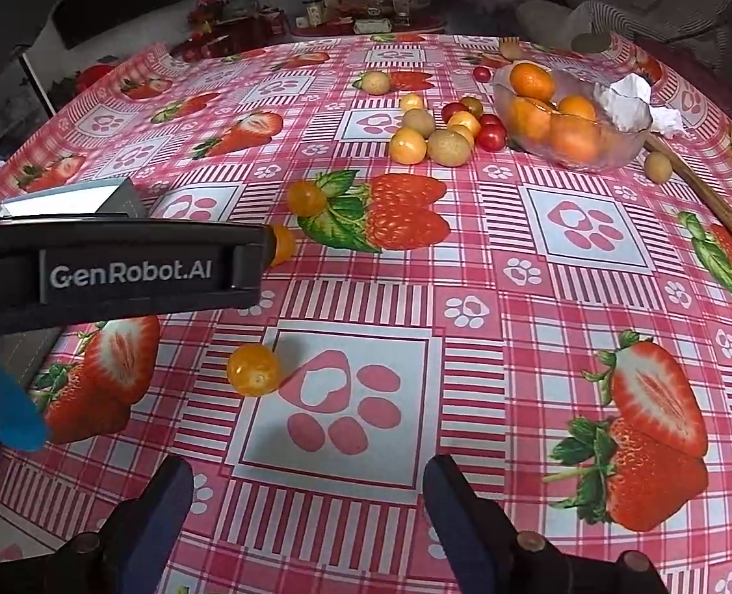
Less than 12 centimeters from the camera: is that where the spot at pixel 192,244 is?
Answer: Yep
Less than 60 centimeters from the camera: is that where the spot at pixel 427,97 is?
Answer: Yep
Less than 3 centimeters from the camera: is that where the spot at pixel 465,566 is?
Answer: Nope
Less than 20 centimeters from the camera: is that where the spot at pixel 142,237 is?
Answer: Yep
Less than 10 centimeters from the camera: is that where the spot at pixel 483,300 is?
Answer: Nope
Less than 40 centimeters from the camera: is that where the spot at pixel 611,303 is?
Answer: Yep
